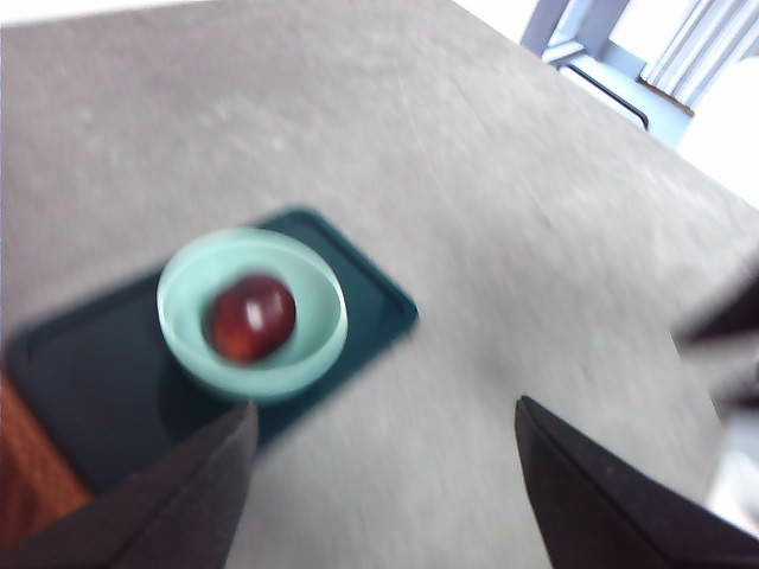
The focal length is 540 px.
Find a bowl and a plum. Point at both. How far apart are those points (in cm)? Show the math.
Bowl: pixel (178, 309), depth ≈ 36.9 cm
Plum: pixel (252, 317), depth ≈ 35.2 cm
Offset in the image plane ≈ 5.5 cm
Depth offset = 36.9 - 35.2 = 1.7 cm
Straight-line distance = √(offset in the image plane² + depth offset²) = √(5.5² + 1.7²) = 5.8 cm
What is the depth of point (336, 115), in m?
0.633
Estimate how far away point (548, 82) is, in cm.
86.9
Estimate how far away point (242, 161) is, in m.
0.534
